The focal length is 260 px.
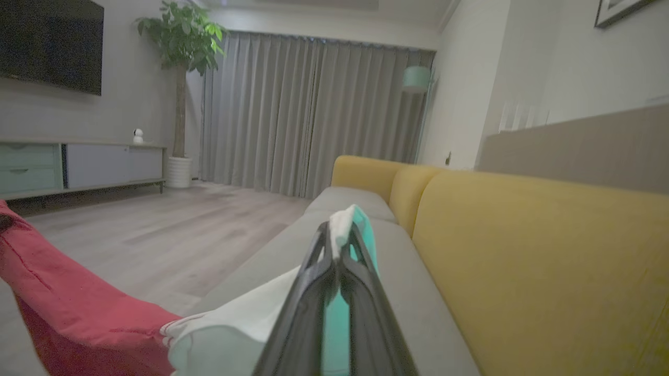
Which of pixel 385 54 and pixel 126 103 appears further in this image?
pixel 385 54

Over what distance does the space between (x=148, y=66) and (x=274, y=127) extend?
147.0 cm

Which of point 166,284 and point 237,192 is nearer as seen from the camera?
point 166,284

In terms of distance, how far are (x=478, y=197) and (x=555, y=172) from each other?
0.377 m

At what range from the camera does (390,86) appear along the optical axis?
3.225m

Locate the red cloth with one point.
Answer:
(68, 308)

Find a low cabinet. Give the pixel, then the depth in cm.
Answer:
[78,164], 176.5 cm

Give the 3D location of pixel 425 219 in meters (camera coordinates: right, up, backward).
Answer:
(0.408, -0.045, -1.161)

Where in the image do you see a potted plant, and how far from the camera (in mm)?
(181,46), 2640 mm

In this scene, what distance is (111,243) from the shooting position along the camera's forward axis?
1417 millimetres

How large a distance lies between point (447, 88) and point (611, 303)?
2484mm

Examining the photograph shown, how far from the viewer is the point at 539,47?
1.318 m

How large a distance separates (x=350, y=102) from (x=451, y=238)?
2912 mm

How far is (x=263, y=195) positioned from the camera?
3343mm

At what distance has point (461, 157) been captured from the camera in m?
1.717

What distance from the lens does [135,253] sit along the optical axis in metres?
1.338

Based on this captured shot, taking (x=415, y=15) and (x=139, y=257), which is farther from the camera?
(x=415, y=15)

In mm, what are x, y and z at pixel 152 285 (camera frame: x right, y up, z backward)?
(-782, -331, -1088)

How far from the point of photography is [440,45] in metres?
2.929

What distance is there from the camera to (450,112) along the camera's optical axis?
2.105 m
